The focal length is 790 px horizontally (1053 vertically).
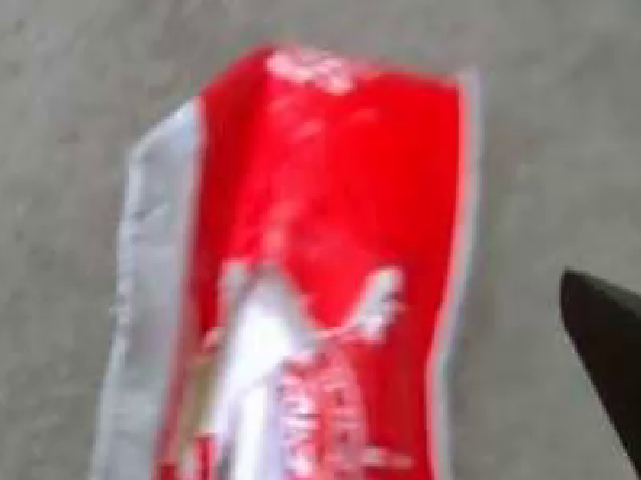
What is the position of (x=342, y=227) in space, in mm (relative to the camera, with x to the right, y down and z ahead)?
(5, -2, 195)

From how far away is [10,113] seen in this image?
8.86 inches

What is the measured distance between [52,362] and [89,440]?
0.020 metres

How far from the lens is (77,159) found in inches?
8.74

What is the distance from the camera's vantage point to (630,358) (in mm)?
119

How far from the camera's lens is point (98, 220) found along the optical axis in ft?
0.715

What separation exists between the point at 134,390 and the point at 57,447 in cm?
3.0

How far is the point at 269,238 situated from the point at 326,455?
0.040 metres

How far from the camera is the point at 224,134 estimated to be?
0.664 feet

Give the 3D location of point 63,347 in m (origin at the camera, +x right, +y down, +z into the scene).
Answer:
(-0.070, 0.022, 0.209)

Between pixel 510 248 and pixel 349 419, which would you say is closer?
pixel 349 419

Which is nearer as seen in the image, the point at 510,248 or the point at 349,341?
the point at 349,341

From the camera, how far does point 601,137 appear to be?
0.228 meters

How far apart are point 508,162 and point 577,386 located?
0.047 metres

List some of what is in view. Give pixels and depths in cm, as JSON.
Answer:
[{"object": "red-white snack packet", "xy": [291, 414], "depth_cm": 17.8}]

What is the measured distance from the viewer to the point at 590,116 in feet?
0.755

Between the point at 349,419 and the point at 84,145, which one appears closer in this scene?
the point at 349,419

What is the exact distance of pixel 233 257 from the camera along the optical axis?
190mm
